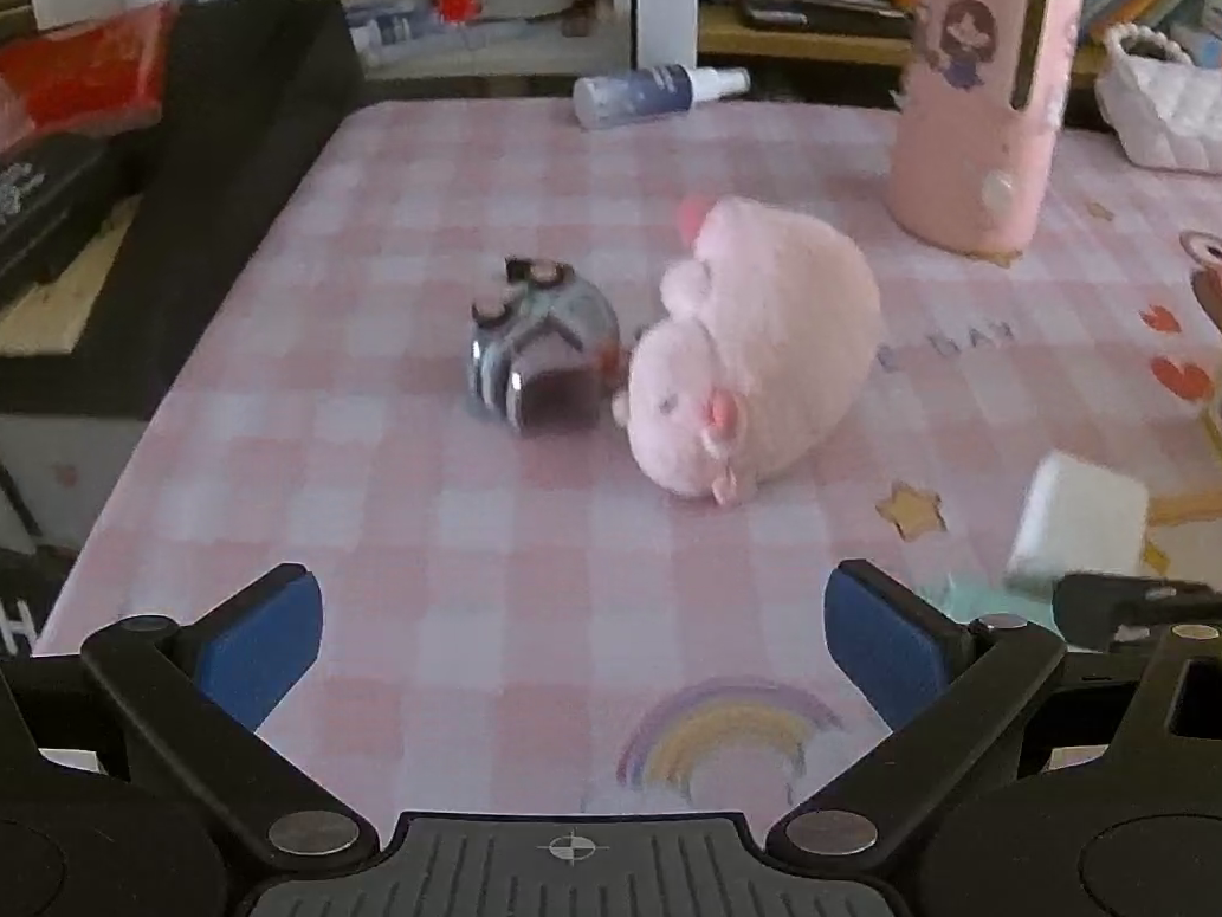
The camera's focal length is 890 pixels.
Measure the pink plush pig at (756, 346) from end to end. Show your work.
Physical size ≈ 10.1 cm
Endpoints: (705, 494), (802, 214)
Size in the image = √((802 - 705)² + (494 - 214)²) = 296 px
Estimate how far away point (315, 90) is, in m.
0.53
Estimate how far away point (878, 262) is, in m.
0.41
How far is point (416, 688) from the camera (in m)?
0.24
